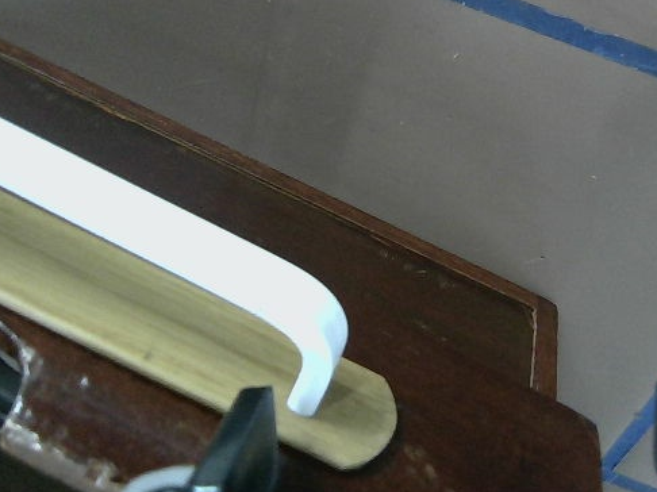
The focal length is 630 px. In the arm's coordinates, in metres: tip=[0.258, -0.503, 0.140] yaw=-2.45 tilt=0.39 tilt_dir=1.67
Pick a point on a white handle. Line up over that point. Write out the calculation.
White handle: pixel (76, 189)
Spot straight below the gripper: (508, 166)
Error right in the picture ≈ -0.090 m
Error up in the picture ≈ 0.056 m, after correcting for the viewing angle (in raw pixels, the point is below the landing spot)
Picture right, in the arm's axes = (cos(yaw), sin(yaw)) = (cos(-2.45), sin(-2.45)) = (-0.770, -0.638)
Picture up, in the arm's axes = (-sin(yaw), cos(yaw)) = (0.638, -0.770)
Move = error right · picture right + error up · picture up = -0.090 · (-0.770, -0.638) + 0.056 · (0.638, -0.770) = (0.105, 0.014) m
New position = tip + move = (0.258, -0.503) + (0.105, 0.014) = (0.363, -0.489) m
Distance to move = √(0.105² + 0.014²) = 0.106 m
Lined up before moving (within 0.02 m)? 0.106 ≥ 0.02, so no
